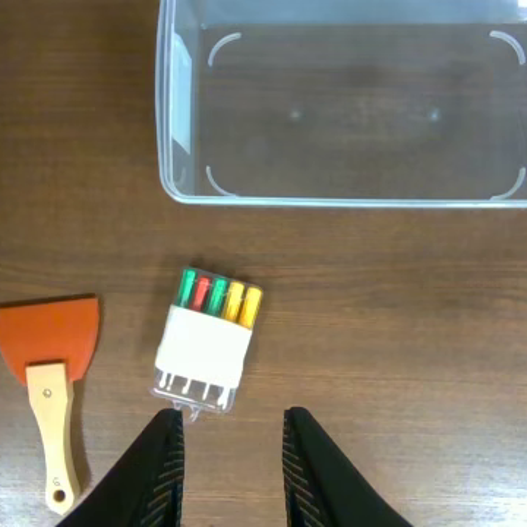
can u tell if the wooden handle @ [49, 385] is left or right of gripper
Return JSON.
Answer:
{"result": "left"}
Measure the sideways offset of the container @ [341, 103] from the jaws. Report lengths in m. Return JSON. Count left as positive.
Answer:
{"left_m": -0.091}
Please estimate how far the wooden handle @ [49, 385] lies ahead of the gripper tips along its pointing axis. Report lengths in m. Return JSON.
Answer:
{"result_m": 0.248}
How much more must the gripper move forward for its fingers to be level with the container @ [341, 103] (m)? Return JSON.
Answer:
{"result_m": 0.366}
